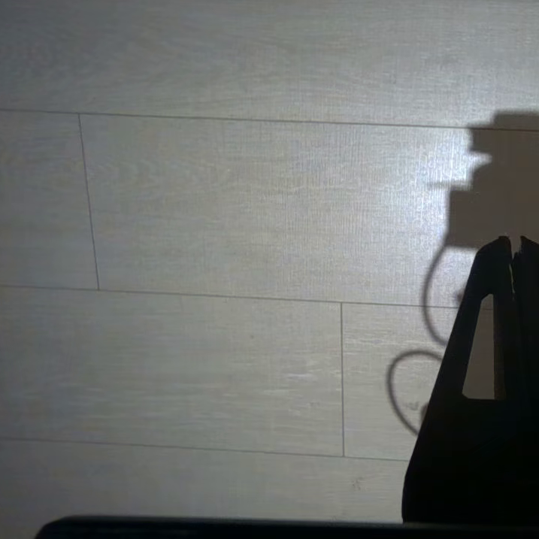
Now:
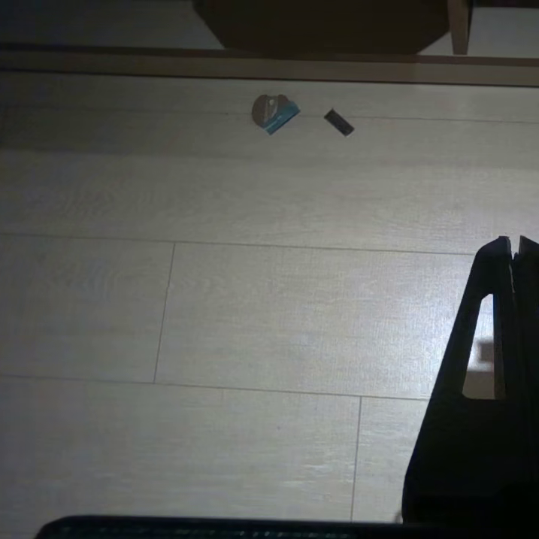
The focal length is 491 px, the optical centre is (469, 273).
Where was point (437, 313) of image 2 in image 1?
[425, 204]
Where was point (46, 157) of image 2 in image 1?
out of view
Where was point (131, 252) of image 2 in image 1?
[26, 127]
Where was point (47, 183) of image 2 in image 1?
out of view
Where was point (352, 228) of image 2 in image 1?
[310, 92]
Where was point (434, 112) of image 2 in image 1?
out of view
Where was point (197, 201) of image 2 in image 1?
[94, 53]
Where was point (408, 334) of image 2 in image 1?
[391, 230]
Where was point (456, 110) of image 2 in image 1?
out of view
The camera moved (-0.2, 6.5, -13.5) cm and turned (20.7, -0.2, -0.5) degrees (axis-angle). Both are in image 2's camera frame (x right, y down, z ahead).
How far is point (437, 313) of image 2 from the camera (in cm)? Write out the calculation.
Match in image 1: (425, 204)
Lens distortion: small
Corrected for the turn = (425, 204) rotated by (-20.7, 0.2, 0.5) degrees = (426, 383)
Parallax in y = 383 - 313 = 70 px
Pixels from centre = 383 - 273 = 110 px
Depth = (focal length * move down - pixels from centre * move ahead) / parallax = (491 * 6.5 - 110 * (-13.5)) / 70 = (3191.5 - (-1485)) / 70 = 4676.5 / 70 = 66.8 cm
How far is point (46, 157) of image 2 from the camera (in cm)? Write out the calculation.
Match in image 1: out of view, so can't triangulate
Estimated depth ≈ 71.7 cm
